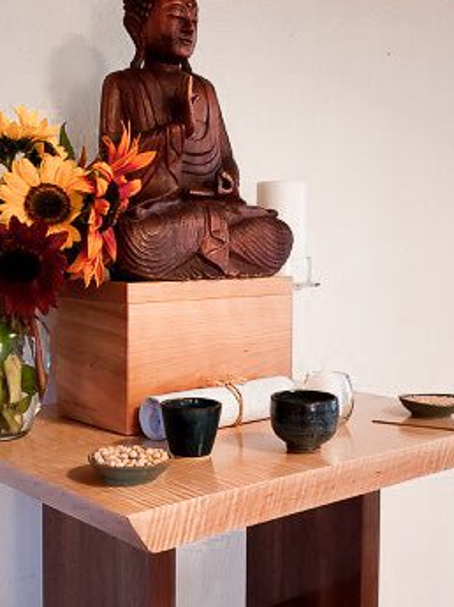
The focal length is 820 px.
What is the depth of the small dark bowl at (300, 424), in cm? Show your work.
Endpoints: (270, 419), (339, 419)
True span ≈ 8.1 cm
Span in the image = 339 - 270 = 69 px
Depth = focal length · true span / span in the image = 820 · 8.1 / 69 = 96.3 cm
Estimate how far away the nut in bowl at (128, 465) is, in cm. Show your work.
Endpoints: (89, 464), (168, 461)
True span ≈ 8.2 cm
Span in the image = √((168 - 89)² + (464 - 461)²) = 79 px
Depth = focal length · true span / span in the image = 820 · 8.2 / 79 = 85.1 cm
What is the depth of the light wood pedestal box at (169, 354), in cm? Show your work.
Endpoints: (52, 358), (293, 349)
True span ≈ 32.0 cm
Span in the image = √((293 - 52)² + (358 - 349)²) = 241 px
Depth = focal length · true span / span in the image = 820 · 32.0 / 241 = 108.9 cm
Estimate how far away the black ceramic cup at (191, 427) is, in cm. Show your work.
Endpoints: (191, 396), (191, 458)
True span ≈ 7.1 cm
Span in the image = 458 - 396 = 62 px
Depth = focal length · true span / span in the image = 820 · 7.1 / 62 = 93.9 cm
